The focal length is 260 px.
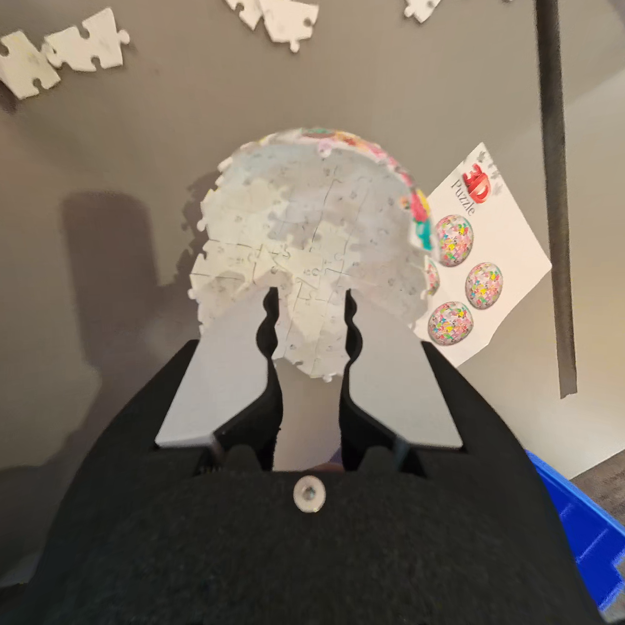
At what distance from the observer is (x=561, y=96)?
230mm

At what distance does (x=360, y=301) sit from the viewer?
0.114 meters

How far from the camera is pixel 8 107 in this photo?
6.04 inches

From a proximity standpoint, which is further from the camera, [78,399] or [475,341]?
[475,341]

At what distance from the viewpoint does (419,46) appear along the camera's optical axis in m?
0.196

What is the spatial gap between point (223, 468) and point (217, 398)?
0.055 feet

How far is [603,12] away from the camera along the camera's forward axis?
221 millimetres

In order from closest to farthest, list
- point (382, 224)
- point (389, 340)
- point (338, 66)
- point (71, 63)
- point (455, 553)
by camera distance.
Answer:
point (455, 553)
point (389, 340)
point (382, 224)
point (71, 63)
point (338, 66)

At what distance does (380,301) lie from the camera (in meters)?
0.149

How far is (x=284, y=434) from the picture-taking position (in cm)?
24.1

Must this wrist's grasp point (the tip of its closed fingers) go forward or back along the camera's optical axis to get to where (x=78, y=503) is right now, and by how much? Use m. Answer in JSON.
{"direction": "back", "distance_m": 0.092}

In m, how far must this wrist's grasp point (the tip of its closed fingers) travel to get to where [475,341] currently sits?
0.211

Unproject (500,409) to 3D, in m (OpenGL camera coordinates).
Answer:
(0.211, -0.109, -0.295)

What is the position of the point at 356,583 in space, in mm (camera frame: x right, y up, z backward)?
(7, -41, -39)

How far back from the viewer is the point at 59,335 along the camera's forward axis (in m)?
0.184

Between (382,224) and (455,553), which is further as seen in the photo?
(382,224)

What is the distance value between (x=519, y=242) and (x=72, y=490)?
335mm

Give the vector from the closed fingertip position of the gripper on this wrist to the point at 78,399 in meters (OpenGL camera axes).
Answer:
(-0.174, -0.075, -0.053)

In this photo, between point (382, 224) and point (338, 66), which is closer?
point (382, 224)

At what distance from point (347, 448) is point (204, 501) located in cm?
23.4

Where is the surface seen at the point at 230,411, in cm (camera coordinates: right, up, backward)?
(-2.1, -2.6, -6.8)

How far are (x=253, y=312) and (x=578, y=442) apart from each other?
0.464 meters

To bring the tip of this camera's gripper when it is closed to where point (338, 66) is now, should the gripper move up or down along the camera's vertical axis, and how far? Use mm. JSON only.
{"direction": "up", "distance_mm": 165}

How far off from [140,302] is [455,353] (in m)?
0.284

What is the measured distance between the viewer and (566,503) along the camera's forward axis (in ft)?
0.882

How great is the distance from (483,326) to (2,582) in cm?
47.1

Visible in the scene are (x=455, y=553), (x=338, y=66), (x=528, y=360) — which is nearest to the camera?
(x=455, y=553)
